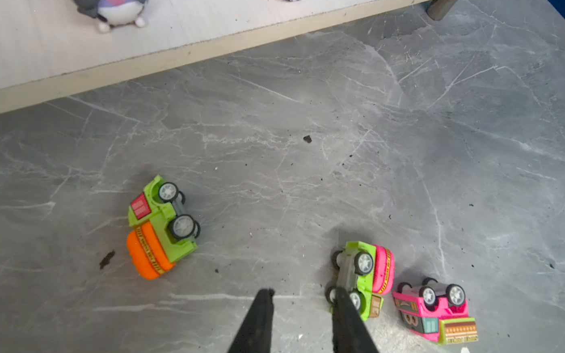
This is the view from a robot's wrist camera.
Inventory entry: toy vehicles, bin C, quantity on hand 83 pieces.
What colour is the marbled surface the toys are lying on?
The marbled surface is grey with pale veins.
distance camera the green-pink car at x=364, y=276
~18.1 centimetres
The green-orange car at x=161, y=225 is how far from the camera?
~16.9 centimetres
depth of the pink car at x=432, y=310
~18.4 centimetres
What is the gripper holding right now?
Nothing
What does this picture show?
Several colourful toy vehicles lie tipped over on a grey marbled surface, with the dark tips of a gripper at the bottom and a pale ledge along the top.
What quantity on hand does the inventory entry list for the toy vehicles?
83 pieces
